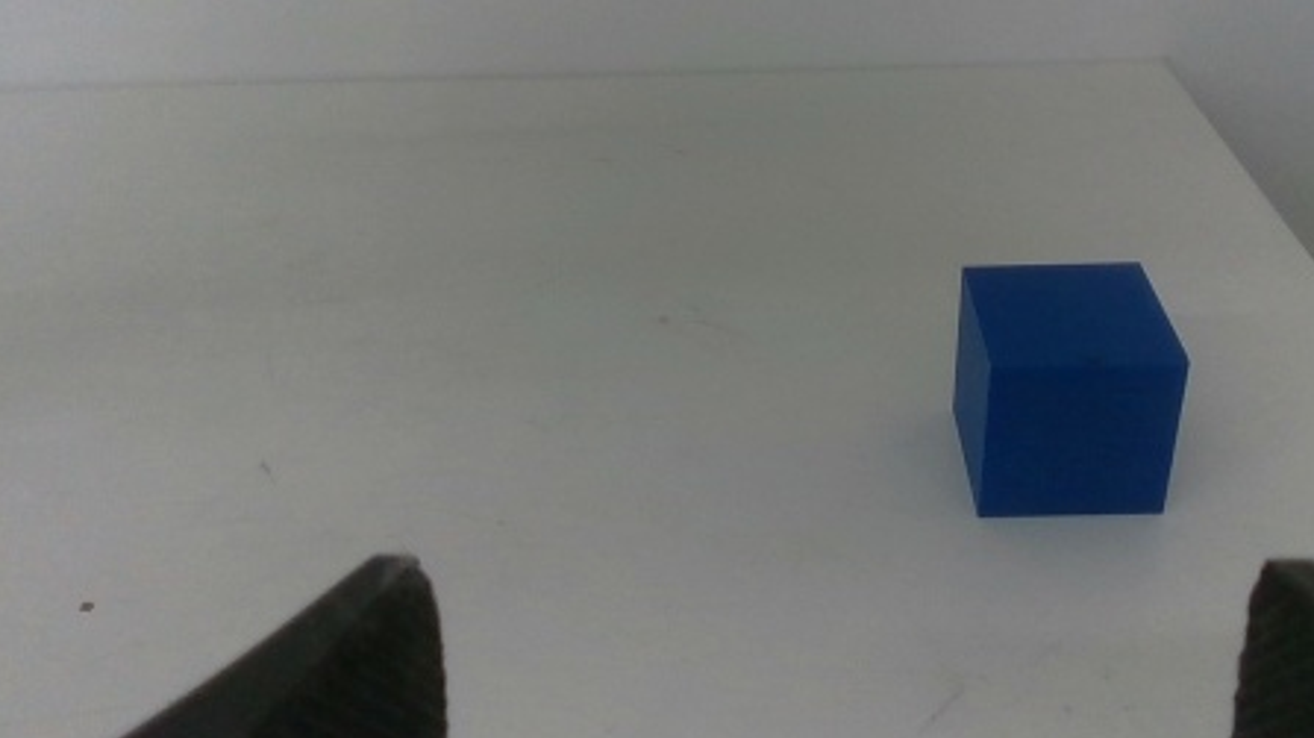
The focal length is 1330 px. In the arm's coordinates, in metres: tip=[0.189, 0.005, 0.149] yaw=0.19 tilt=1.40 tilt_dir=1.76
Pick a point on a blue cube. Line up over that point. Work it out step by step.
Blue cube: at (1068, 389)
Going straight down, the gripper lands: below the picture
Offset right in the picture: about 0.068 m
Offset up in the picture: about 0.197 m
Picture right, in the arm's axes = (cos(yaw), sin(yaw)) = (cos(0.19), sin(0.19)) = (0.982, 0.189)
Picture up, in the arm's axes = (-sin(yaw), cos(yaw)) = (-0.189, 0.982)
Move = offset right * picture right + offset up * picture up = 0.068 * (0.982, 0.189) + 0.197 * (-0.189, 0.982) = (0.030, 0.206) m
Target = tip + move = (0.189, 0.005) + (0.030, 0.206) = (0.219, 0.211) m
Distance to move = sqrt(0.030^2 + 0.206^2) = 0.208 m
Lined up to begin with (within 0.02 m)? 0.208 >= 0.02, so no
